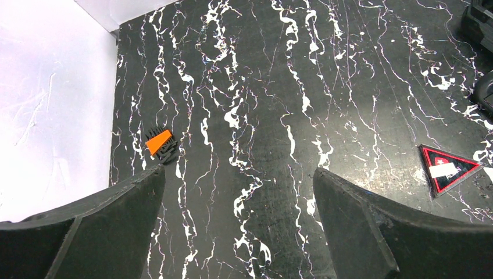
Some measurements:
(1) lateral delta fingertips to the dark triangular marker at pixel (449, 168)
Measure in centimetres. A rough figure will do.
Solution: right by 26 centimetres
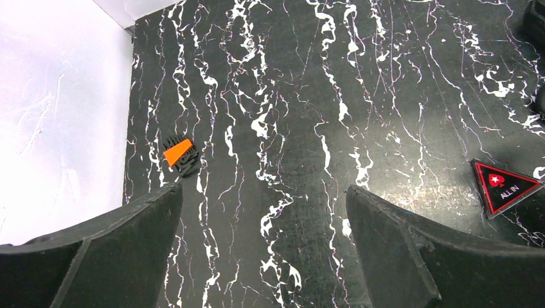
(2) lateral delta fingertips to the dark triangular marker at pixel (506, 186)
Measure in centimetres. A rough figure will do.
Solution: right by 26 centimetres
